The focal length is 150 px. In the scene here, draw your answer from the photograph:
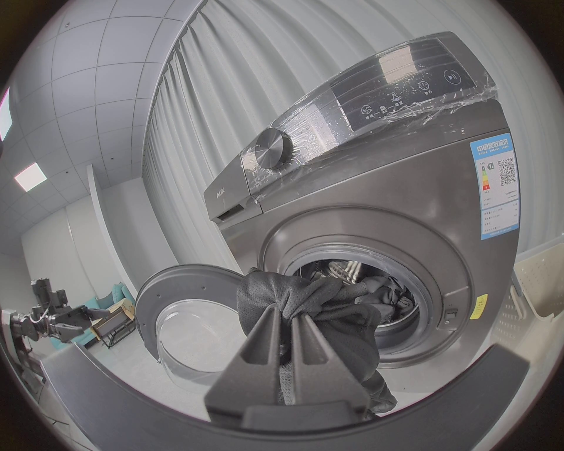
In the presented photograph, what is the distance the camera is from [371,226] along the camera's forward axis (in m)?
0.188

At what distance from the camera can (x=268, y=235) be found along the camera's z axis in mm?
307

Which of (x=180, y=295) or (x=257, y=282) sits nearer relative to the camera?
(x=257, y=282)

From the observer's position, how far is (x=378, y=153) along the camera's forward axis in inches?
5.49

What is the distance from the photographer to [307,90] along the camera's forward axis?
60.1 centimetres

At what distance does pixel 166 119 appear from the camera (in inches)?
53.86

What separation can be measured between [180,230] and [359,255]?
2765 millimetres

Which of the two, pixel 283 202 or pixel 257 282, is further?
pixel 283 202

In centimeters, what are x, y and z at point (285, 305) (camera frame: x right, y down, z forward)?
(0.2, 4.6, 8.2)

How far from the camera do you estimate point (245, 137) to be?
0.860 metres

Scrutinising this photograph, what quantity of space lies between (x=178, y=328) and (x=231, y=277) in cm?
20.9

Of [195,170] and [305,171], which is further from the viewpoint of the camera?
[195,170]

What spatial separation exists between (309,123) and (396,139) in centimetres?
10.4

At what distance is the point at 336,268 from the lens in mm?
622

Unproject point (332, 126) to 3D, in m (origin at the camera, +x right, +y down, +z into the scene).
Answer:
(0.057, -0.114, 0.153)

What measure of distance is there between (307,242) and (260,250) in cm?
12.5

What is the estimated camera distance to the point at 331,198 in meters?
0.197

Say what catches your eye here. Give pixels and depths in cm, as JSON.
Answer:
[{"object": "garment", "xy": [316, 305], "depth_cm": 8.2}]
